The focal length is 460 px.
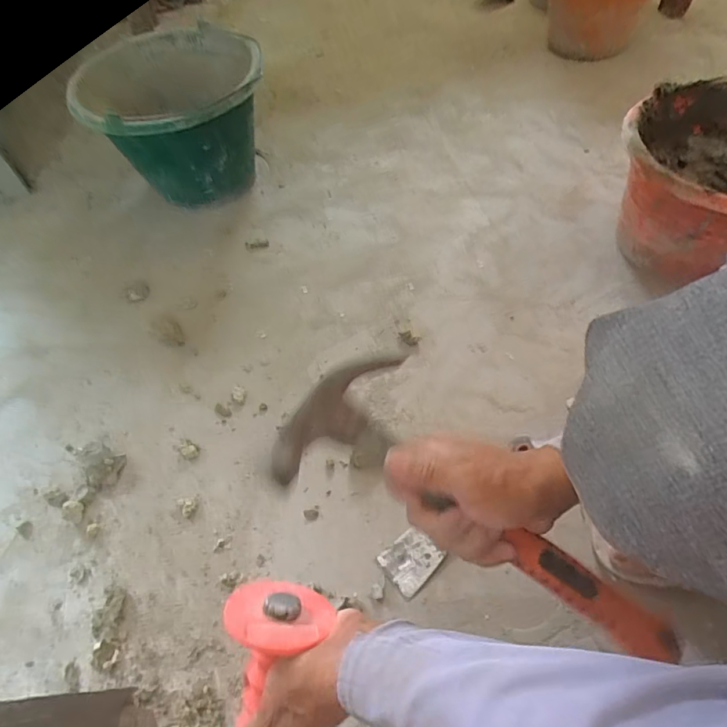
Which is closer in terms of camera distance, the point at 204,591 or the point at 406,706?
the point at 406,706

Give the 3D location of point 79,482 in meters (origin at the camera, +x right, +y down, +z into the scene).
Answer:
(-0.309, 0.129, 0.502)

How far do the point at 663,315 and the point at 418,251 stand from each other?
0.531 metres

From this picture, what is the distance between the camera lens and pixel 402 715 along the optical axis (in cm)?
25.1

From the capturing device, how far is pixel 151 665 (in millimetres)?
413

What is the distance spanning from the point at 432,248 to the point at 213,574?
0.498 meters

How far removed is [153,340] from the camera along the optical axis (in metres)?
0.588

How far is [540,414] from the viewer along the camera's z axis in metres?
0.528

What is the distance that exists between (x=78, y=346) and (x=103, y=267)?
0.130m

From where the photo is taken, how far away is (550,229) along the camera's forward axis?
0.684 metres

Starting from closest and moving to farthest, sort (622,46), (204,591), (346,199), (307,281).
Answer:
(204,591)
(307,281)
(346,199)
(622,46)

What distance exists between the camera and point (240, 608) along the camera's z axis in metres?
0.324

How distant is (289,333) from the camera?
599 millimetres

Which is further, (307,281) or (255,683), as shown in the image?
(307,281)

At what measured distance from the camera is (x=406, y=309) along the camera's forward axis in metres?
0.615

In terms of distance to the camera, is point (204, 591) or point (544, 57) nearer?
point (204, 591)

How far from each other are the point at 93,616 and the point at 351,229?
1.841 ft

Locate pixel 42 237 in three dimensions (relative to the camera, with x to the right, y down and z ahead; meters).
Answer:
(-0.466, -0.183, 0.672)

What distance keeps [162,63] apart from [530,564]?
2.618 feet

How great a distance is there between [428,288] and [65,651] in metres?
0.557

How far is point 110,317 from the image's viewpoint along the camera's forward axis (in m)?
0.613

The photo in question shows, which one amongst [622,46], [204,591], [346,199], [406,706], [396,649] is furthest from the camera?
[622,46]

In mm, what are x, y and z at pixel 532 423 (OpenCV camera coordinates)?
(190, 68, 522)
